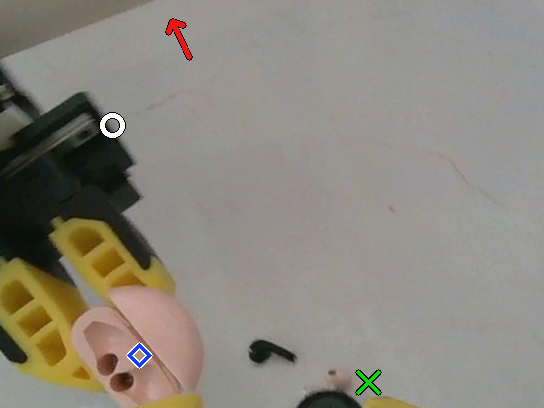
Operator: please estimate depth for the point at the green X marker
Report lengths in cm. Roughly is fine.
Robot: 33 cm
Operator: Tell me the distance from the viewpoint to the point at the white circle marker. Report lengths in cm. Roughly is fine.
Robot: 53 cm
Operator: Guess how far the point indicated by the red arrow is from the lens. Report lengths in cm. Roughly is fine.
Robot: 63 cm
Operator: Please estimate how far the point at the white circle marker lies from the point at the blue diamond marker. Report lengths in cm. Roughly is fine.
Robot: 40 cm
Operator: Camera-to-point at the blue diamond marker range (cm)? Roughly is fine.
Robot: 18 cm
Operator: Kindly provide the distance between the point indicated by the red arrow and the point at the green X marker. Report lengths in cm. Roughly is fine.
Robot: 49 cm
